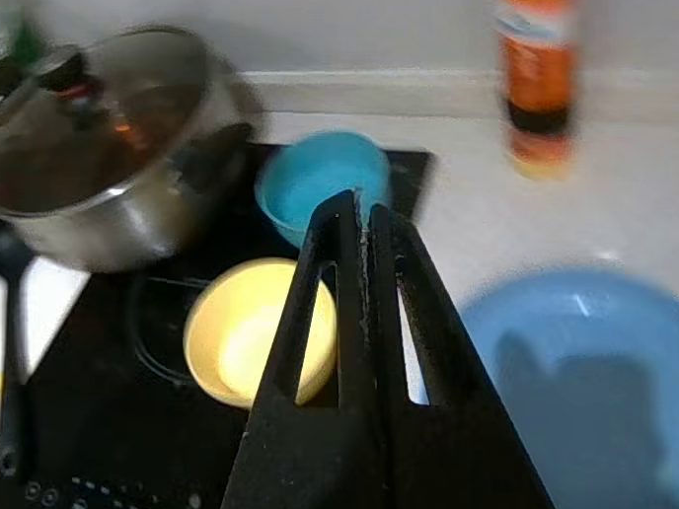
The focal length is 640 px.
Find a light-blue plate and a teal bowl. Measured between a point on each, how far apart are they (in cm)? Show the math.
Light-blue plate: at (603, 392), depth ≈ 42.4 cm
Teal bowl: at (318, 175), depth ≈ 60.0 cm
Offset across the image ≈ 24.6 cm
Depth offset = 60.0 − 42.4 = 17.6 cm
Straight-line distance = √(offset across the image² + depth offset²) = √(24.6² + 17.6²) = 30.2 cm
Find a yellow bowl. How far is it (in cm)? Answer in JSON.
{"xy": [245, 328], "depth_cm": 53.6}
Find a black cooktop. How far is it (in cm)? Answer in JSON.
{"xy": [106, 463], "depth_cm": 51.0}
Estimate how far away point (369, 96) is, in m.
0.656
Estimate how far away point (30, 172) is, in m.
0.578
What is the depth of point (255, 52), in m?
0.694
